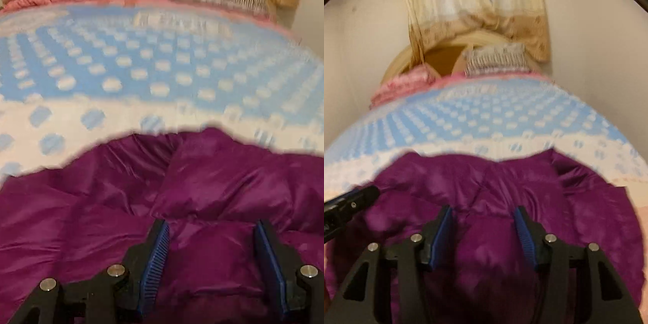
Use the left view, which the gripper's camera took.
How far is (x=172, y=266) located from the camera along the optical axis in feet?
0.340

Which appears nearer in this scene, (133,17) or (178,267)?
(178,267)

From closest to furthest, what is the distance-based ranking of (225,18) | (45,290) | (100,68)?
(45,290), (100,68), (225,18)

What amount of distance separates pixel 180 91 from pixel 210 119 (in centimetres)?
7.0

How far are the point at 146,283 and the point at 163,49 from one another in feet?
1.439

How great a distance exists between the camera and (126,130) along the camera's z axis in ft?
0.811

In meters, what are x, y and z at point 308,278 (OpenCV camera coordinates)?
(0.045, 0.039, 0.058)

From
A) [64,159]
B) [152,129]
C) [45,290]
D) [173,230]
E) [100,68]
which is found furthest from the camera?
[100,68]

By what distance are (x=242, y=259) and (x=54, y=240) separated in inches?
4.22

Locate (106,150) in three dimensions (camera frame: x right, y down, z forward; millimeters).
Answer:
(-46, -9, 189)

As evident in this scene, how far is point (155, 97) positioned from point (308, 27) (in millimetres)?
1678

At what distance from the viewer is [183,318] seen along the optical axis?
81 mm

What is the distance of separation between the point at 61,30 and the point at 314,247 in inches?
25.06

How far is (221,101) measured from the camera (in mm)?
313

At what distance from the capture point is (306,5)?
1.152 m

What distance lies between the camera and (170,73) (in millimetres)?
355

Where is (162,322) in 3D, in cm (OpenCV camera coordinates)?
(-0.3, 6.5, 8.1)

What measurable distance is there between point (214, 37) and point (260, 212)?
0.550 metres

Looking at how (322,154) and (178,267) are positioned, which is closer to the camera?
(178,267)

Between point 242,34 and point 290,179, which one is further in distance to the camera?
point 242,34

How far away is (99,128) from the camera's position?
0.247 m

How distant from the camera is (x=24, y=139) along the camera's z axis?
0.740 ft

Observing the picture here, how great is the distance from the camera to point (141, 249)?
9.0 cm
